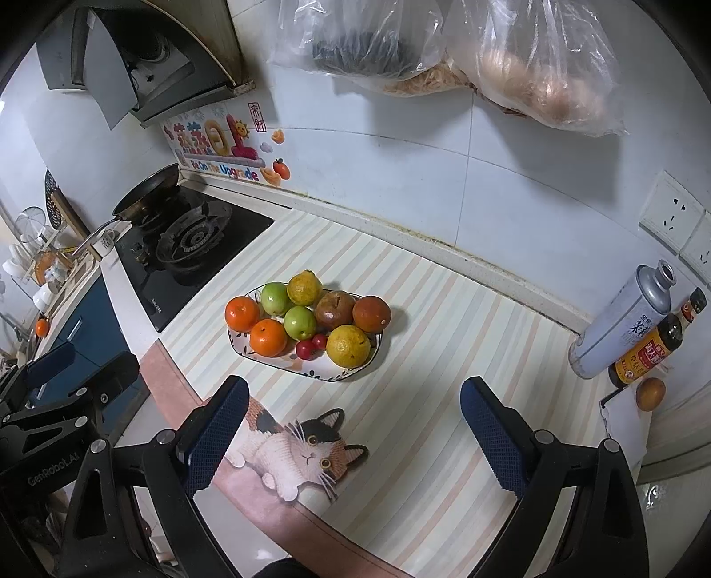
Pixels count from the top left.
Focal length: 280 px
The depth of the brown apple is 41.2 centimeters.
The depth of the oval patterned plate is 39.6 centimeters.
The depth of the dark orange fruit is 38.5 centimeters.
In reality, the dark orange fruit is 5.6 centimeters wide.
